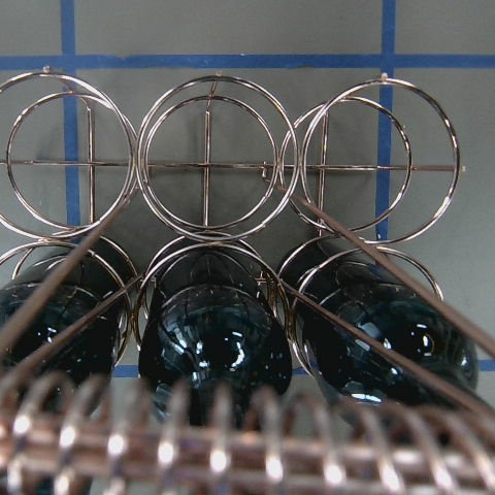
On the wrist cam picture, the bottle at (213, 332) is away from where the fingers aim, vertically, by 0.7 inches up.
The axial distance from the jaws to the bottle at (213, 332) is 1.9 inches.
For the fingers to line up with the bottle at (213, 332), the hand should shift 0.1 inches to the left.
